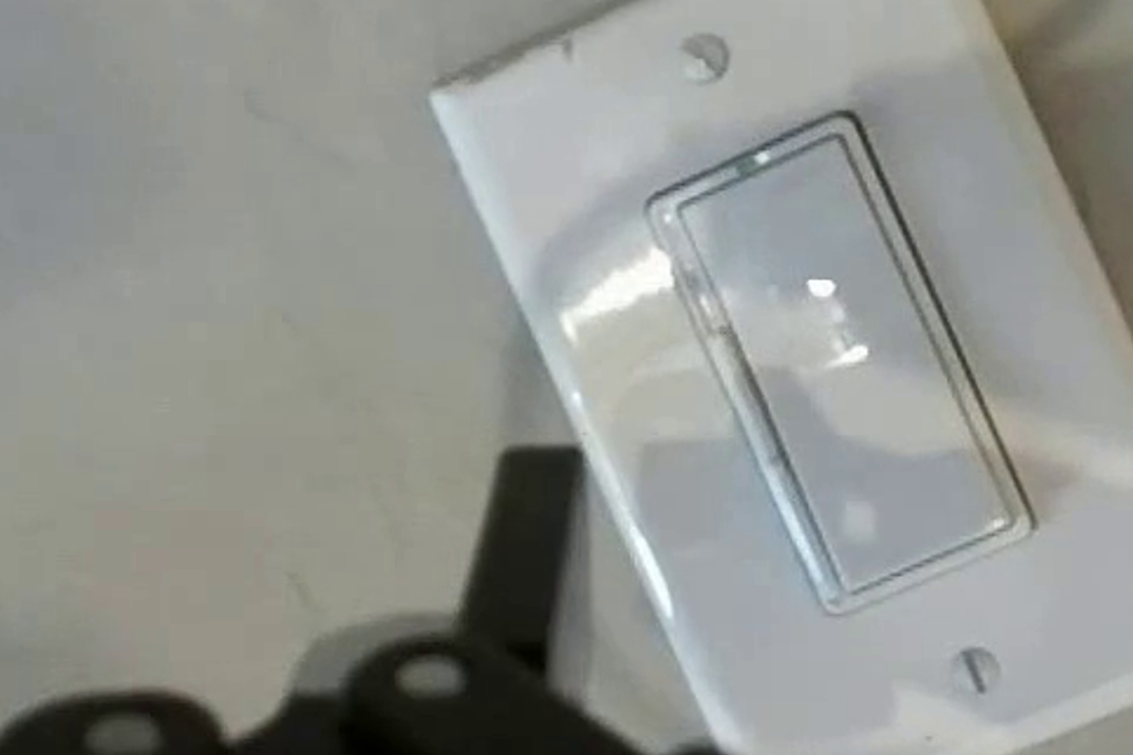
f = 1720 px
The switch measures 3.3 centimeters across.
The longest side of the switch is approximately 6.5 centimeters.
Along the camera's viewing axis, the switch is 24.5 centimeters out.
